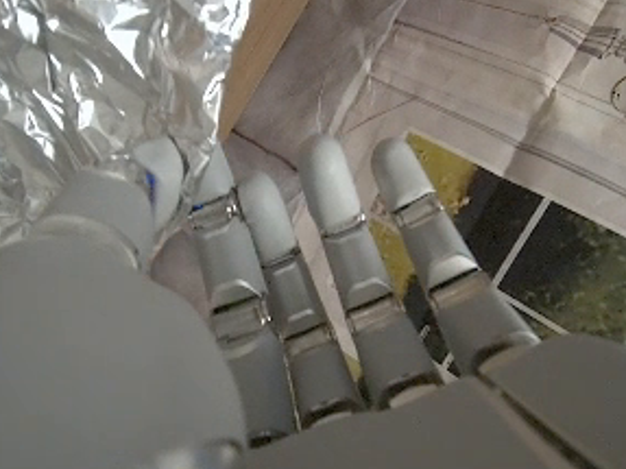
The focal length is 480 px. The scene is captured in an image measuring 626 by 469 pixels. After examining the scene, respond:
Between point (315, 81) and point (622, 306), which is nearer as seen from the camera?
point (622, 306)

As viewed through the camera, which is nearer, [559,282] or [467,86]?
[559,282]

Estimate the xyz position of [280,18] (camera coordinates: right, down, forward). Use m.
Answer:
(-0.035, -0.189, 0.495)

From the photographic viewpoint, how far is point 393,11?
19.02 inches

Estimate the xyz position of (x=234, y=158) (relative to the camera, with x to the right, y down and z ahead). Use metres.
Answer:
(-0.084, -0.071, 0.515)

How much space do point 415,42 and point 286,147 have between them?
14.3cm

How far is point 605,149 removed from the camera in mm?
383

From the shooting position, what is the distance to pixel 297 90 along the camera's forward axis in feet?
1.652

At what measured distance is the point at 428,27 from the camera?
464 millimetres

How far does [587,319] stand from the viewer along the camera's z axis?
0.366 meters

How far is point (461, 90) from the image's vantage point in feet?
1.433

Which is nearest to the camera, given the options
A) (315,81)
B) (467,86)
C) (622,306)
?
(622,306)

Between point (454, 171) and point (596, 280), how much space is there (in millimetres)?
130

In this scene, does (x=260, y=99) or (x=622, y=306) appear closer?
(x=622, y=306)

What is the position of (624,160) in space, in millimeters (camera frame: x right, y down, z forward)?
(221, -46, 378)

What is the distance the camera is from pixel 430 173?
43.4 centimetres

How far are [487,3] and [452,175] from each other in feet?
0.450

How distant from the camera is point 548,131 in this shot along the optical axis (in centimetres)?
40.1

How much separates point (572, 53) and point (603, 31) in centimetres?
2.3

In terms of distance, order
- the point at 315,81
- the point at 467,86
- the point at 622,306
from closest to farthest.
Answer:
the point at 622,306
the point at 467,86
the point at 315,81

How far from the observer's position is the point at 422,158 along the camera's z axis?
43.9 centimetres

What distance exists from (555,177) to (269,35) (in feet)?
0.932
